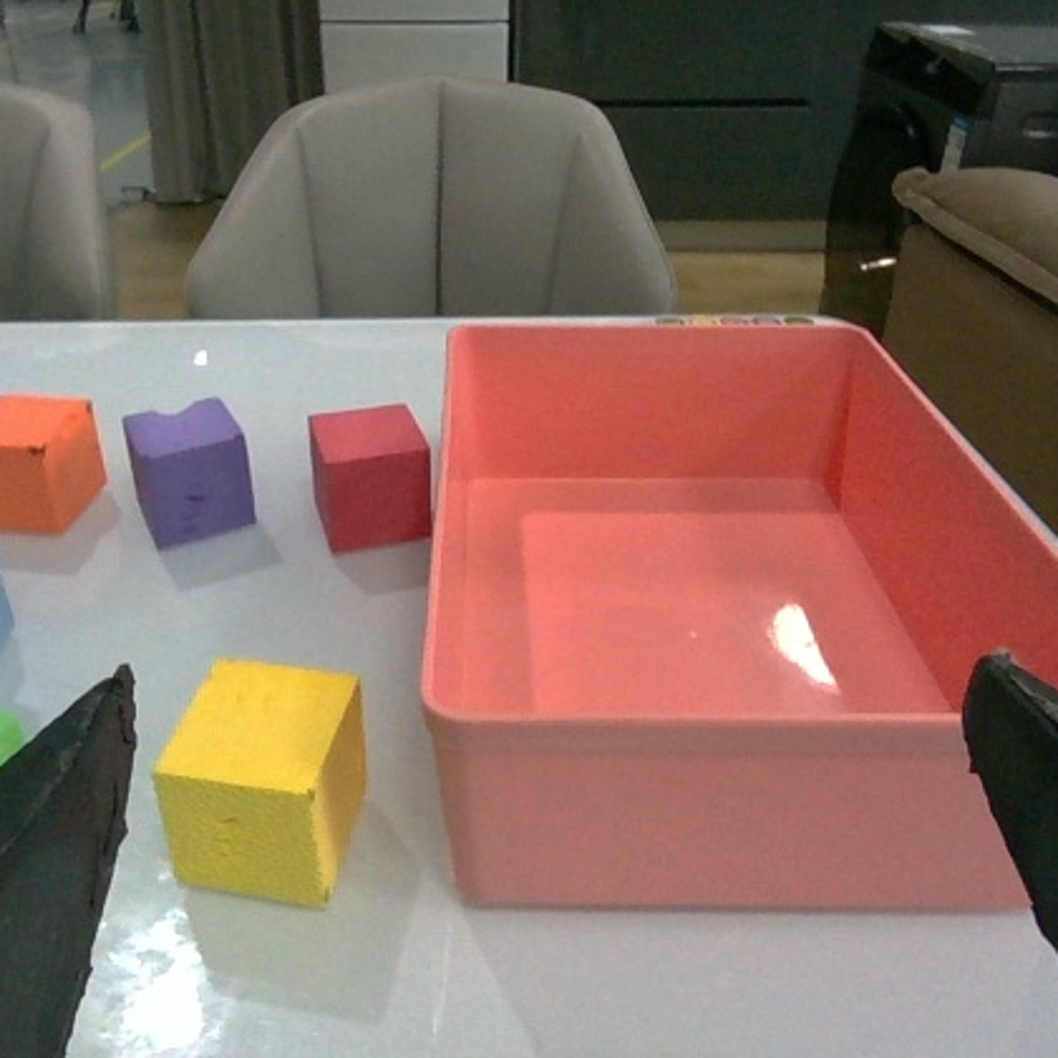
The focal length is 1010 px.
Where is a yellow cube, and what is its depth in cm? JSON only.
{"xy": [260, 779], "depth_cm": 34.6}
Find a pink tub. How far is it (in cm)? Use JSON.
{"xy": [729, 784], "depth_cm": 32.9}
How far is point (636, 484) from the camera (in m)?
0.630
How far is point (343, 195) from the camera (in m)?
1.015
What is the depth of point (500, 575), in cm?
55.6
